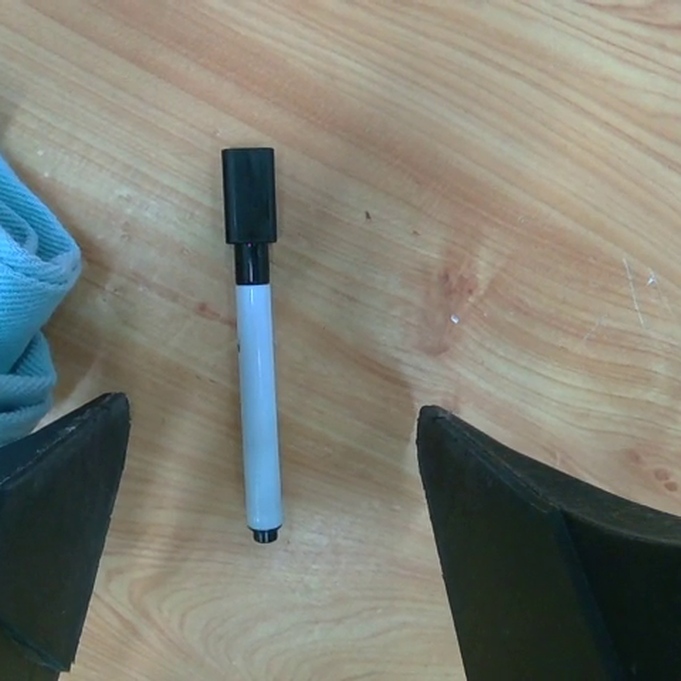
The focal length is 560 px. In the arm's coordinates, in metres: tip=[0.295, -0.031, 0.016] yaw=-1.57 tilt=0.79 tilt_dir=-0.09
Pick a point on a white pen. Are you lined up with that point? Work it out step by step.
White pen: pixel (250, 185)
Where the gripper would land if lowered straight down: (269, 414)
Error right in the picture ≈ -0.006 m
Error up in the picture ≈ 0.059 m
Picture right, in the arm's axes = (cos(yaw), sin(yaw)) = (cos(-1.57), sin(-1.57)) = (0.001, -1.000)
Picture up, in the arm's axes = (-sin(yaw), cos(yaw)) = (1.000, 0.001)
Move = error right * picture right + error up * picture up = -0.006 * (0.001, -1.000) + 0.059 * (1.000, 0.001) = (0.059, 0.006) m
Goal = tip + move = (0.295, -0.031) + (0.059, 0.006) = (0.354, -0.025) m
Distance to move = sqrt(0.059^2 + 0.006^2) = 0.059 m
Lined up (within 0.02 m)? 0.059 >= 0.02, so no
